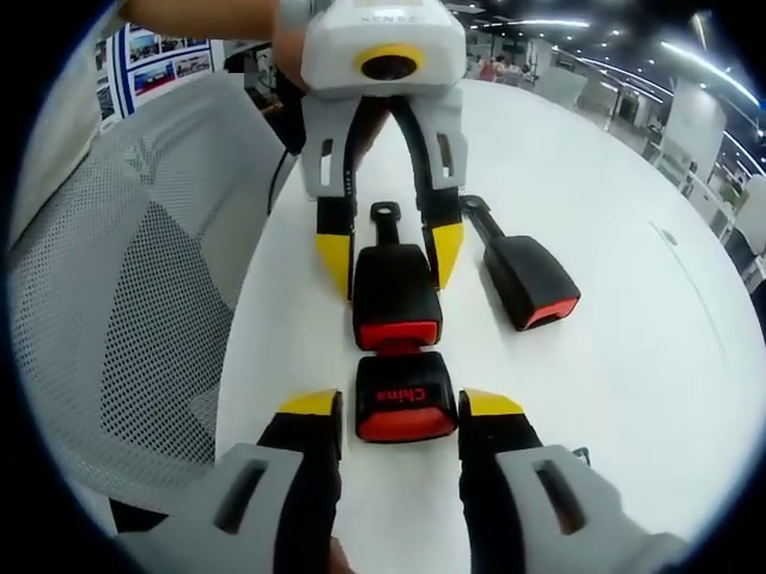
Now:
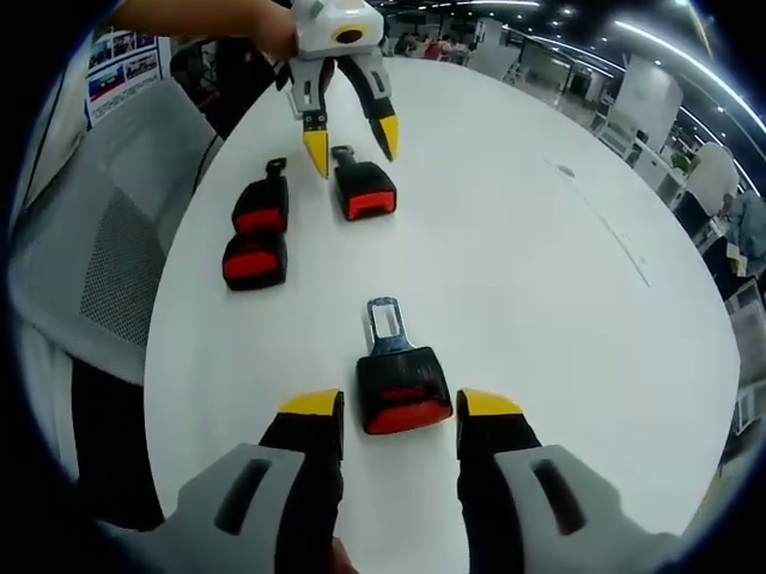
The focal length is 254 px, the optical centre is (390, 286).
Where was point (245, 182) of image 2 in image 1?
hidden
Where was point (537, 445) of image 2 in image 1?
on the gripper
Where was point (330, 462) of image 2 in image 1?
on the gripper
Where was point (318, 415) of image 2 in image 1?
on the gripper
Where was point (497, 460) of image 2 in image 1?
on the gripper
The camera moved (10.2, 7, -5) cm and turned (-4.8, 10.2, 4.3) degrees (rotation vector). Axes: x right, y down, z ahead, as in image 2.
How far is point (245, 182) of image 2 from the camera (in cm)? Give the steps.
Same point in image 1: hidden, so can't triangulate
Estimated depth ≈ 27.7 cm
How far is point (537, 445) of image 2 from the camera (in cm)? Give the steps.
Same point in image 1: it moves with the camera, so can't triangulate
Estimated depth ≈ 6.1 cm
